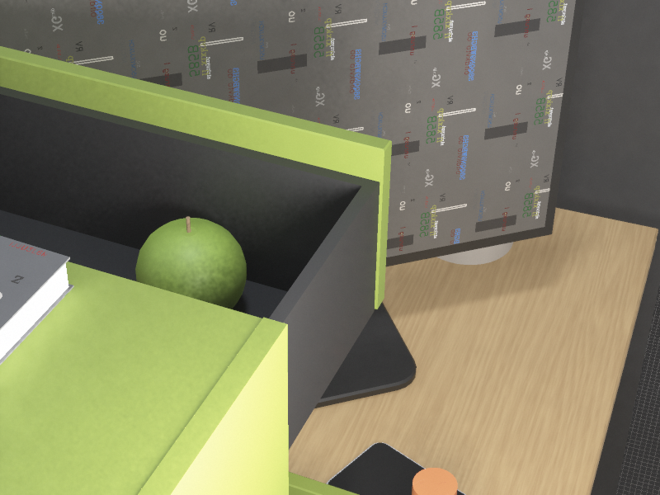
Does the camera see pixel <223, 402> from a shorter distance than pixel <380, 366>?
yes
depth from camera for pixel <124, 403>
0.602 m
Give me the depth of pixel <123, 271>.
0.886 m
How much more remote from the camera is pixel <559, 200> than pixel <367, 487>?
0.421 m
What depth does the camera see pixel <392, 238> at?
1.212 m
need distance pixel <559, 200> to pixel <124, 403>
1.001 m
